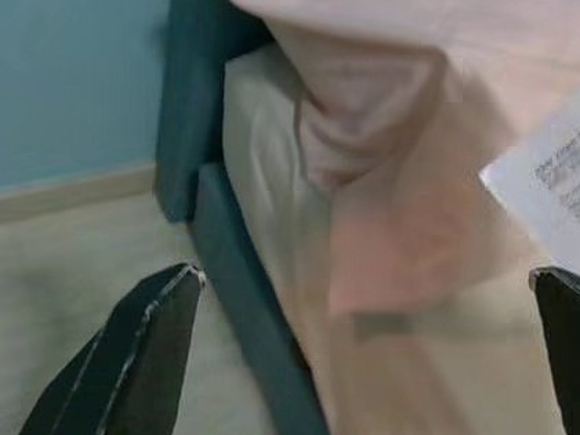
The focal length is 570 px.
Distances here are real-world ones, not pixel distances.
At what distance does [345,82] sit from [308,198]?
0.391ft

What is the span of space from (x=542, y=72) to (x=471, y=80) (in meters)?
0.08

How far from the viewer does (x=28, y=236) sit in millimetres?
987

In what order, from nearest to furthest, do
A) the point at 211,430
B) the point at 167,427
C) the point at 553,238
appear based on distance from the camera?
the point at 167,427 → the point at 553,238 → the point at 211,430

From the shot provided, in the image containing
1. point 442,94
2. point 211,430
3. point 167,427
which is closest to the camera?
point 167,427

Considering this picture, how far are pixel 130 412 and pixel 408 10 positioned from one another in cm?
44.0

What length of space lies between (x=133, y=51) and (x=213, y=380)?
1.660 feet

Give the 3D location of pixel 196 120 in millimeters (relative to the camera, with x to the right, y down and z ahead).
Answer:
(-124, -130, 772)

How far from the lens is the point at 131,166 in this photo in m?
0.97

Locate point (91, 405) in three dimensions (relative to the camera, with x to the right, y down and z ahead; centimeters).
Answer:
(-2.4, 2.3, 7.1)

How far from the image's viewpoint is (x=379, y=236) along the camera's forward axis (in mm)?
453

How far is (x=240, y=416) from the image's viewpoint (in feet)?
2.90

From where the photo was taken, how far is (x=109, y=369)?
0.08 metres

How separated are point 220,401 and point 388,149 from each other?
0.58 m

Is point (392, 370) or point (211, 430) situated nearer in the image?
point (392, 370)

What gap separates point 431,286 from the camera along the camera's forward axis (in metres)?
0.43

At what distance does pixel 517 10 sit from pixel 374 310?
0.29 m

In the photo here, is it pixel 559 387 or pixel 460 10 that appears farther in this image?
pixel 460 10

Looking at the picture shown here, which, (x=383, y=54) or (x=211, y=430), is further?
(x=211, y=430)

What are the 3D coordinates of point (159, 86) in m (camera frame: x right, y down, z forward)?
(-0.188, -0.191, 0.838)

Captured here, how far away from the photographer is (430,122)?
1.349 ft

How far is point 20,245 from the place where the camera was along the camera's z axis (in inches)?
38.47

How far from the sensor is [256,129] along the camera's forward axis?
63.8 cm
